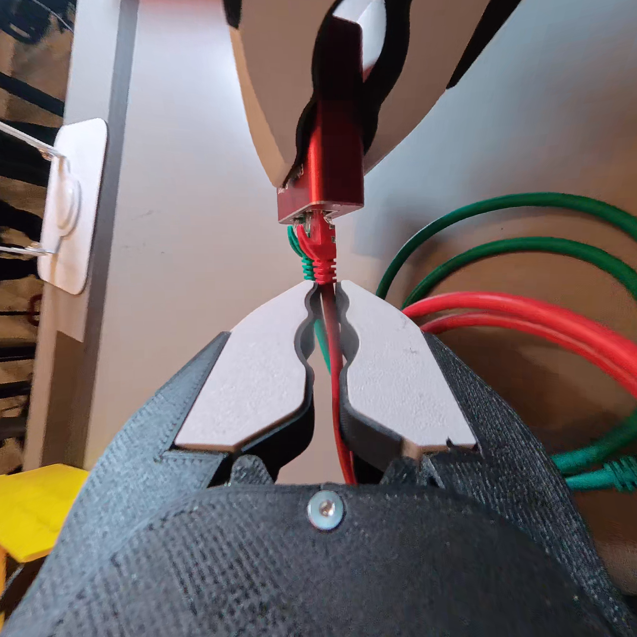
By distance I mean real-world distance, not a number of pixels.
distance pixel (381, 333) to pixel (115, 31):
529 mm
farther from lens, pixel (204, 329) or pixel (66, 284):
Pixel (66, 284)
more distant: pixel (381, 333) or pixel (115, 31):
Pixel (115, 31)
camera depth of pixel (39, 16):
1502 mm
